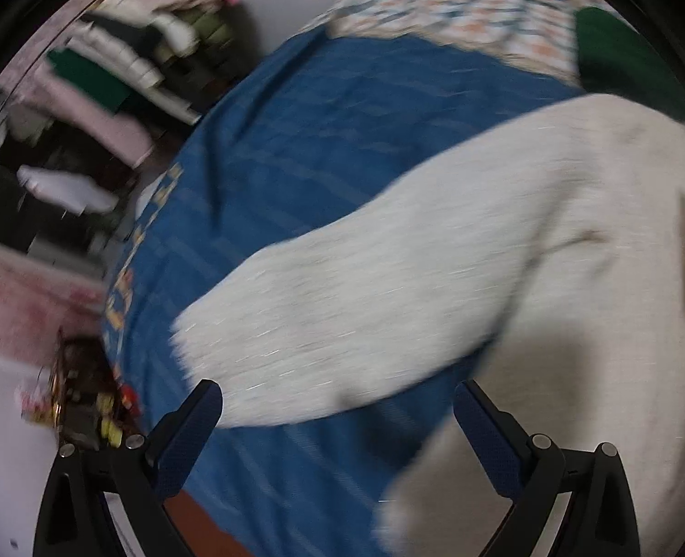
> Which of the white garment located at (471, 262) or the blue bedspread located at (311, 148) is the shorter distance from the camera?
That would be the white garment.
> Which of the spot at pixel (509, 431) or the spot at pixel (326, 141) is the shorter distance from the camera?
That would be the spot at pixel (509, 431).
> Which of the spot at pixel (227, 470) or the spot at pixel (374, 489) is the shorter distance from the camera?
That would be the spot at pixel (374, 489).
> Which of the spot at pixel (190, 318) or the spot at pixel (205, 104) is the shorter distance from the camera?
That would be the spot at pixel (190, 318).
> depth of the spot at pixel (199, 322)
8.5 in.
